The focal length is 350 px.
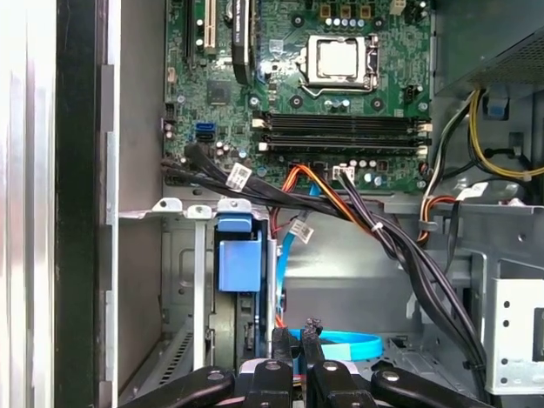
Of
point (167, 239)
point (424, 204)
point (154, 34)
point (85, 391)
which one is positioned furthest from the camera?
point (167, 239)

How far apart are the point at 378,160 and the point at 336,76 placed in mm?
85

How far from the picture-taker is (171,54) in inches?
12.34

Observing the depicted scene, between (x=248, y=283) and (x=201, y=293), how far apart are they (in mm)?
25

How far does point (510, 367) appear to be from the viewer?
175mm

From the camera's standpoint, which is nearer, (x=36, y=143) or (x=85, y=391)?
(x=85, y=391)

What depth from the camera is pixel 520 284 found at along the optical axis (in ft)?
0.573

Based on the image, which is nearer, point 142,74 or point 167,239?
point 142,74

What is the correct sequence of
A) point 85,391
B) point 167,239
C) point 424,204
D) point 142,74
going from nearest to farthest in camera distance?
point 85,391, point 142,74, point 424,204, point 167,239

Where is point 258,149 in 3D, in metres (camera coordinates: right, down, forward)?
(-0.013, -0.050, 0.313)

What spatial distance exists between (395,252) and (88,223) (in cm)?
20.6

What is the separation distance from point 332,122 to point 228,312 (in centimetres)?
20.0

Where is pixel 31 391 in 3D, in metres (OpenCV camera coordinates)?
(-0.236, 0.184, 0.334)

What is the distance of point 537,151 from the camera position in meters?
0.326

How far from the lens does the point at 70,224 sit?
158 millimetres

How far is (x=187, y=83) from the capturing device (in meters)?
0.314

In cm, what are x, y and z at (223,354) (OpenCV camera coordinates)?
(-2.6, 8.0, 18.2)

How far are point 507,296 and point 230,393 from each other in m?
0.153

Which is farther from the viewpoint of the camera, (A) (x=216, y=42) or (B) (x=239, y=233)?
(A) (x=216, y=42)

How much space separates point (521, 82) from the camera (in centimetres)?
28.9

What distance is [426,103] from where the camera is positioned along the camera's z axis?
0.319m

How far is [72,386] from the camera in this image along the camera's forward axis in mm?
159

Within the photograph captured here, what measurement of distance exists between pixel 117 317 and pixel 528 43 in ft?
0.962
